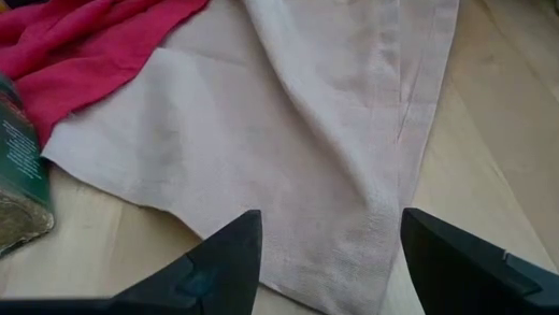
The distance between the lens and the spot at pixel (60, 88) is 9.2 inches.
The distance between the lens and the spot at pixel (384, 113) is 7.4 inches.
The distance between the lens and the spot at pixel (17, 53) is 9.7 inches.
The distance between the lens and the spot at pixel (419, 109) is 7.4 inches.
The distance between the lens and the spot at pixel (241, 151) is 7.4 inches.
